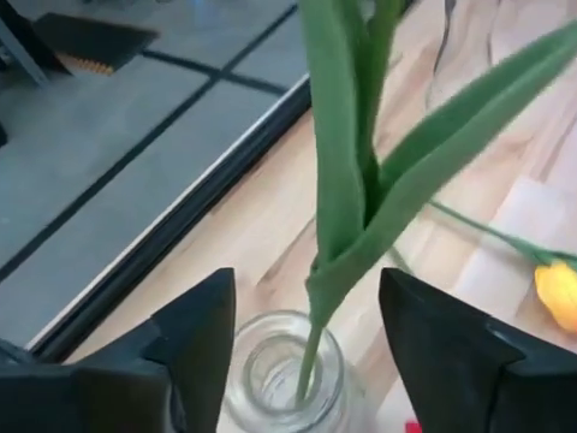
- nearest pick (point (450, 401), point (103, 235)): Point (450, 401)
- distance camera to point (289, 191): 0.39 m
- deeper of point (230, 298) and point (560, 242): Point (560, 242)
